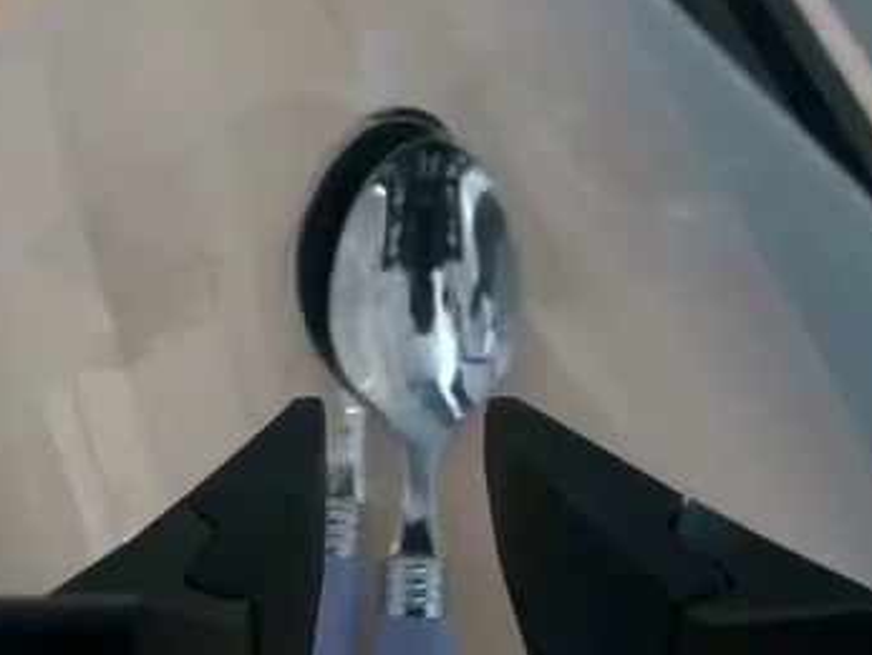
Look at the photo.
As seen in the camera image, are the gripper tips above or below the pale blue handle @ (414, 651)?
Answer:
above
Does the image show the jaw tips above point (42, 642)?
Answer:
yep
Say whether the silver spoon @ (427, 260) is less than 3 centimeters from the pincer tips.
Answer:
nope
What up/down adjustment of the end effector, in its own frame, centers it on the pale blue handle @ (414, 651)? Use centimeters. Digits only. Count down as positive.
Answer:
4.9
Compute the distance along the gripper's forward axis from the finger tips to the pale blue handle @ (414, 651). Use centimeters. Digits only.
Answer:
0.9
